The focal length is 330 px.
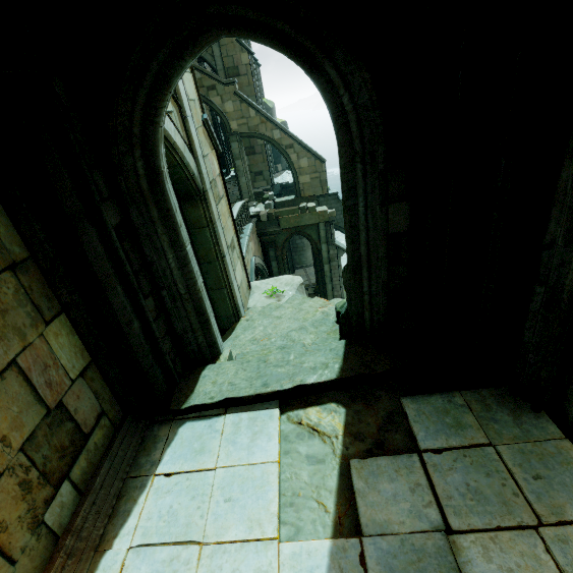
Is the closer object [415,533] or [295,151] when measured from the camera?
[415,533]

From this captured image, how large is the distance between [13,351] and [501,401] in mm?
5587

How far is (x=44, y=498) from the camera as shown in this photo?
326 centimetres

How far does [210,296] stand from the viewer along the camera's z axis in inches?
365

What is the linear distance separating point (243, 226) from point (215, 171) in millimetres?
8004

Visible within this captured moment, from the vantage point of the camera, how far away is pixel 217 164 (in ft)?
32.1

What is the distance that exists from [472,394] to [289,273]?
22.5 m

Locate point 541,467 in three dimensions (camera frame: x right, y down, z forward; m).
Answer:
(2.65, 1.87, 3.49)

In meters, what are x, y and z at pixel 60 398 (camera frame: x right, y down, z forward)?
(-2.54, 1.25, 3.63)

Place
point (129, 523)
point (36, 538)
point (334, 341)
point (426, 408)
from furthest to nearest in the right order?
1. point (334, 341)
2. point (426, 408)
3. point (129, 523)
4. point (36, 538)

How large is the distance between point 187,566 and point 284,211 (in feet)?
59.5

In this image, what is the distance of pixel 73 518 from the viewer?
354 centimetres

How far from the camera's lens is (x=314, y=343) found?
6087mm

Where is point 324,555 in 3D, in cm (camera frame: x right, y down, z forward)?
(35, 253, 314)

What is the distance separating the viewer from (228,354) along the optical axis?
5877 mm

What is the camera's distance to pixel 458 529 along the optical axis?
3154 mm

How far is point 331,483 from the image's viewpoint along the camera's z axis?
3.75 meters

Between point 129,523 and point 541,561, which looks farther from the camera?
point 129,523

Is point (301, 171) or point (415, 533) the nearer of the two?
point (415, 533)

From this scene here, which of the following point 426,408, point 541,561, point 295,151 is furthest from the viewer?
point 295,151

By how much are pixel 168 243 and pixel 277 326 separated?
4.16 metres

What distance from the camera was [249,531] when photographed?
3.40 m

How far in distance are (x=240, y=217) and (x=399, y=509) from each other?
48.8 feet
